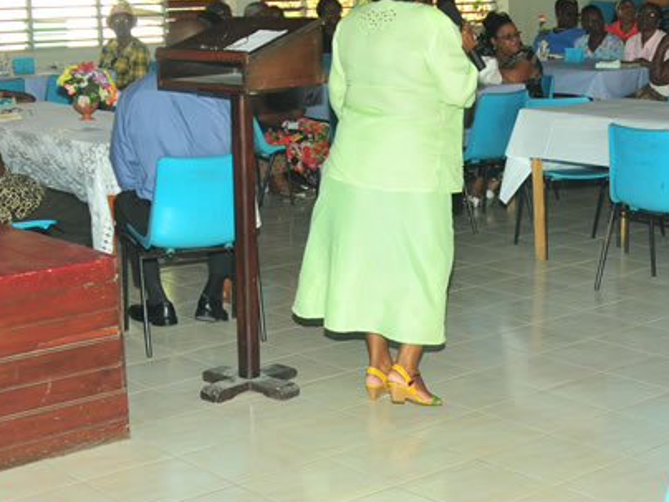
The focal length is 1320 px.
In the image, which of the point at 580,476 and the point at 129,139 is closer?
the point at 580,476

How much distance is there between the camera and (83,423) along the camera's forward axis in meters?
4.44

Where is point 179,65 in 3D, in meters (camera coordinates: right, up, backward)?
(-0.58, 0.70, -5.06)

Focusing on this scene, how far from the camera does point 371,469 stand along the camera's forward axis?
4.26 meters

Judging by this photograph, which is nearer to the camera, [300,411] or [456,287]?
[300,411]

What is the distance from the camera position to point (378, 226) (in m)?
4.55

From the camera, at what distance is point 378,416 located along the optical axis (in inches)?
188

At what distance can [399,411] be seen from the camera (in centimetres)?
481

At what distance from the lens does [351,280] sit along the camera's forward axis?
4.64 meters

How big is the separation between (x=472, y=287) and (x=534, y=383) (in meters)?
1.57

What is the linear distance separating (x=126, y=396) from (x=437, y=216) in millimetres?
1220

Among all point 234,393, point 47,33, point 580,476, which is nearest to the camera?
point 580,476

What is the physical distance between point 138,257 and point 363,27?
5.61 feet

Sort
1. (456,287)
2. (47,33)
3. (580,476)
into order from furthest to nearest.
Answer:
(47,33)
(456,287)
(580,476)

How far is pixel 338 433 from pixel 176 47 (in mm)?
1512

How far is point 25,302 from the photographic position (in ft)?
13.7

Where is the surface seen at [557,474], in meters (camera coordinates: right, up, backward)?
(0.70, -0.71, -4.15)

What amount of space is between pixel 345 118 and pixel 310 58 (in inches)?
12.7

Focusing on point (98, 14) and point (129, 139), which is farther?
point (98, 14)

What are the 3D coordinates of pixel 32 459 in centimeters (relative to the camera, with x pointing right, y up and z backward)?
(-96, -66, -434)

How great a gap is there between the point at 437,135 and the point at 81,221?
227 centimetres

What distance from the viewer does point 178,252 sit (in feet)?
18.3

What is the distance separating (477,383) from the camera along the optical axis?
5.09 meters
